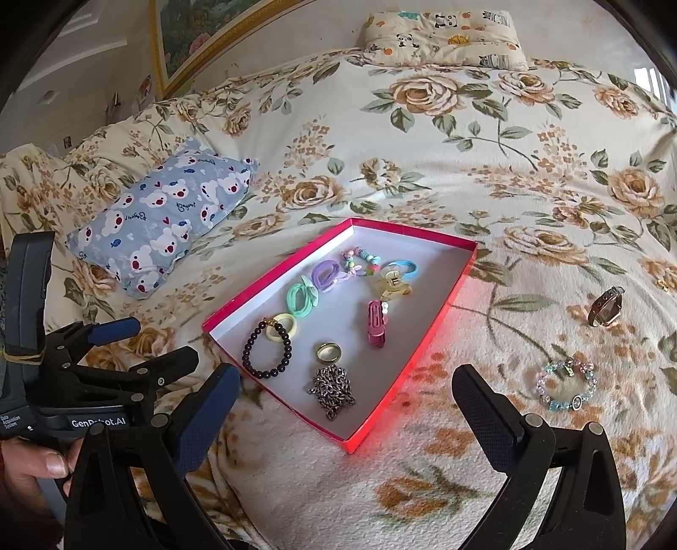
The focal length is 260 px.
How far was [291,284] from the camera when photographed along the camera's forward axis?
0.346 m

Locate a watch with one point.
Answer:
(607, 312)

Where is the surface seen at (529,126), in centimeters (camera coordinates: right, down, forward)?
(42.7, -37.5, 39.1)

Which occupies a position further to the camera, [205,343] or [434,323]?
[205,343]

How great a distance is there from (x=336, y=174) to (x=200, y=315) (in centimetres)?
46.5

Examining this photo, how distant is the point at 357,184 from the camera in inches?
23.47

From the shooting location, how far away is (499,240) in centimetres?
34.1

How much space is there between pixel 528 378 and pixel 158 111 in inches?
46.81

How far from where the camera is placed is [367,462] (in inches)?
5.88

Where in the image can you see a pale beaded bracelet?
(564, 385)

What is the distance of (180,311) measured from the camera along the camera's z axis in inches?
15.66

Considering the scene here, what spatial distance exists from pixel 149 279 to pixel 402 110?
723mm

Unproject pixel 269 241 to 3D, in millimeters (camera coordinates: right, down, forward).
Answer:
(-150, -99, 509)

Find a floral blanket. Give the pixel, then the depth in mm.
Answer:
[486,177], 490 mm

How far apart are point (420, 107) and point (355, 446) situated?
2.152 ft

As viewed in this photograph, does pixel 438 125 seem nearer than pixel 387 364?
No

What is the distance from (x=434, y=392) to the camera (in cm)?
18.4

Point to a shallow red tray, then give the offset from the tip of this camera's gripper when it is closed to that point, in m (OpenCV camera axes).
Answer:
(427, 338), offset (0.070, 0.005, 0.083)

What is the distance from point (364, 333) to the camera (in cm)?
25.7

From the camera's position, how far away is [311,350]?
9.91 inches

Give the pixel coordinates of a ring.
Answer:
(328,352)

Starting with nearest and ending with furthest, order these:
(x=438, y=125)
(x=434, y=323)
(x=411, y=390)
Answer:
1. (x=411, y=390)
2. (x=434, y=323)
3. (x=438, y=125)
